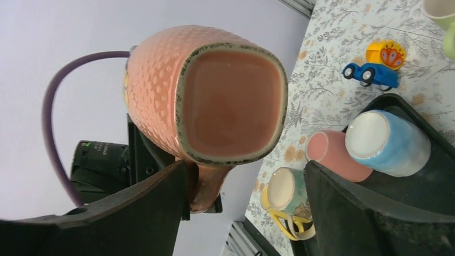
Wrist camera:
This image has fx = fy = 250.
**Suppose a hand presses on the camera-view right side of the pink mug at (326,151) and shoves it sideways; will the pink mug at (326,151) go toward the gripper or away from the gripper?
A) toward the gripper
B) away from the gripper**
A

**After a horizontal flip of the picture, would the pink mug at (326,151) sit further to the right or left than the salmon mug at (206,81)?
A) right
B) left**
B

**Sweeping across the image from its right edge, which of the salmon mug at (206,81) or the yellow mug at (296,236) would the gripper draw level with first?
A) the yellow mug
B) the salmon mug**
A

**Which edge of the image, right or left, is the yellow mug at (296,236) closer to than the gripper is?
A) right
B) left**
A

